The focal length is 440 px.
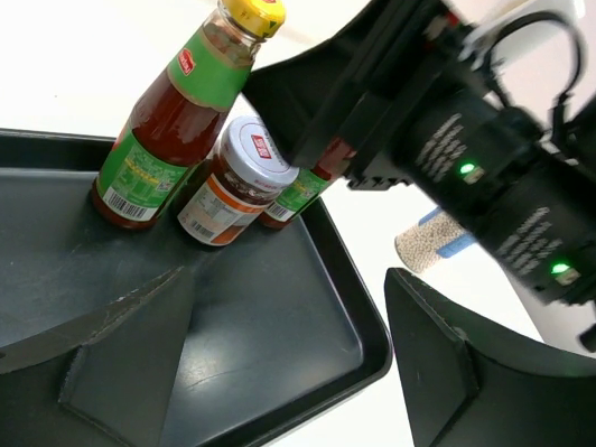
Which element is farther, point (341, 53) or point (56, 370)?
point (341, 53)

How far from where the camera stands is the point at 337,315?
406 mm

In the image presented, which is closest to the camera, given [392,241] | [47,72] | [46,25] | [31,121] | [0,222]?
[0,222]

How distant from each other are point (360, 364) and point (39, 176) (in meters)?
0.296

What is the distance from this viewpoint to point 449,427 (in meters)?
0.085

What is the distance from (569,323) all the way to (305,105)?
662 millimetres

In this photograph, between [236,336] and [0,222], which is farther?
[236,336]

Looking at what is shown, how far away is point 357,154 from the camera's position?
0.734 feet

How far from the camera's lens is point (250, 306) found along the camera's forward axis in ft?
1.148

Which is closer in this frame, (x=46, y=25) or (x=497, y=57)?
(x=497, y=57)

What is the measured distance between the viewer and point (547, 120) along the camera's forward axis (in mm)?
719

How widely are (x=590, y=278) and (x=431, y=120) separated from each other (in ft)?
0.315

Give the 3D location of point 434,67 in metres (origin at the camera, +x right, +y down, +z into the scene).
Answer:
(0.061, -0.069, 0.194)

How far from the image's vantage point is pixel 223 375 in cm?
30.3

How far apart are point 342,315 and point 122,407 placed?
12.99 inches

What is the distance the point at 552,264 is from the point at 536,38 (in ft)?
0.386

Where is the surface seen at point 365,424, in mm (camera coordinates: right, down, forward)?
(57, 167, 360)

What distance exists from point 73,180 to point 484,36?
278 millimetres

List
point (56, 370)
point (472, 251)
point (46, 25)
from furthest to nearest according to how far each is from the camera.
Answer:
point (472, 251), point (46, 25), point (56, 370)

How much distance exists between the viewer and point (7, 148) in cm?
28.1

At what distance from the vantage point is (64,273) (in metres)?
0.274

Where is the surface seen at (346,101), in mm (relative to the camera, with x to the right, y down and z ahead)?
(23, -57, 203)

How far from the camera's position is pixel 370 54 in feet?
0.620
